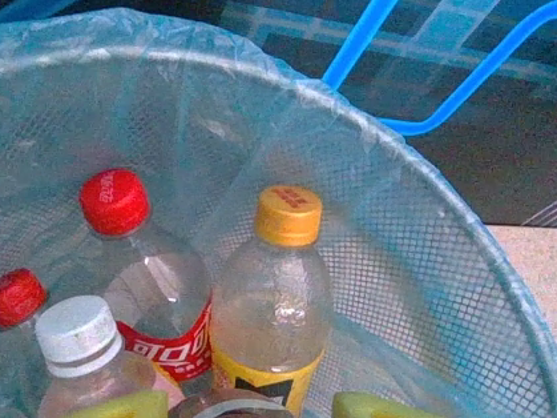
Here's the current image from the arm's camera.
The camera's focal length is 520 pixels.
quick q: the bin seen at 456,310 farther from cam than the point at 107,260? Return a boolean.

false

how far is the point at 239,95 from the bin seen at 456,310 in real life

About 129 millimetres, straight-line.

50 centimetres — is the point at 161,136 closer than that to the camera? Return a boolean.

true

